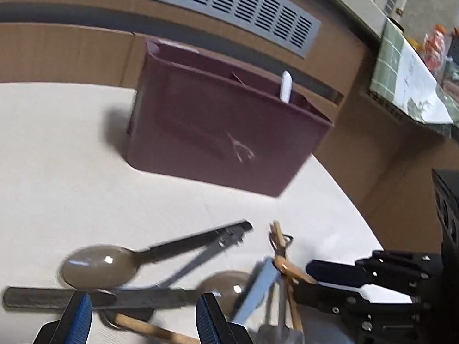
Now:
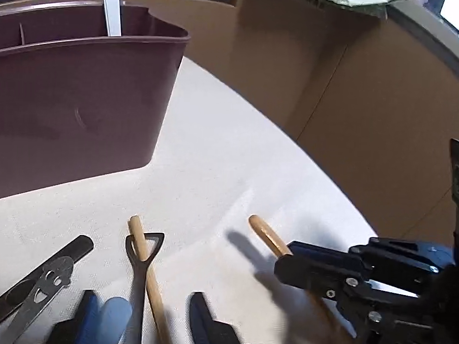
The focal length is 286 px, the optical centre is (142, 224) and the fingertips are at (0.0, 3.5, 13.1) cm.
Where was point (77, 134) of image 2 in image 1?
[236, 162]
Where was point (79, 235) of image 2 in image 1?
[244, 219]
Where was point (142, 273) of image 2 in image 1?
[279, 255]
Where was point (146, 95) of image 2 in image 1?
[294, 153]
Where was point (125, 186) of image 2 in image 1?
[266, 205]
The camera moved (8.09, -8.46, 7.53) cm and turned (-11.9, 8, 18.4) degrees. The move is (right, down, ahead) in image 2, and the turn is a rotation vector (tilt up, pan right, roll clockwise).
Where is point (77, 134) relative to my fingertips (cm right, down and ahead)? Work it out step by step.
Match in image 1: (236, 162)
Lens distortion: too large to triangulate
Depth ≈ 16.3 cm
Right of the camera ≈ -3.9 cm
Down from the camera ≈ -5.4 cm
From the fingertips = (right, down, depth) − fingertips = (-3.9, -5.4, 16.3) − (0.0, 3.5, 13.1) = (-3.9, -8.9, 3.2) cm
Is that point where the fingertips would close? no
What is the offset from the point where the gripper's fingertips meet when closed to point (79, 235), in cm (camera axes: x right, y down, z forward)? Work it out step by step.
Match in image 1: (244, 219)
Lens distortion: small
Corrected for the turn = (244, 219) rotated by (11.9, -8, -18.4) degrees = (188, 135)
Parallax in x = 188 − 79 = 109 px
Pixels from centre = 188 − 142 = 46 px
Depth = (focal length × move right − pixels from centre × move ahead) ÷ parallax = (286 × 8.09 − 46 × 7.53) ÷ 109 = (2313.74 − 346.38) ÷ 109 = 1967.36 ÷ 109 = 18.0 cm
Right of the camera = (x − centre x) × depth ÷ focal length = (79 − 142) × 18.0 ÷ 286 = -4.0 cm
Down from the camera = (y − centre y) × depth ÷ focal length = (235 − 224) × 18.0 ÷ 286 = 0.7 cm
From the fingertips = (right, down, depth) − fingertips = (-4.0, 0.7, 18.0) − (0.0, 3.5, 13.1) = (-4.0, -2.8, 4.9) cm
Is that point where the fingertips would close? no
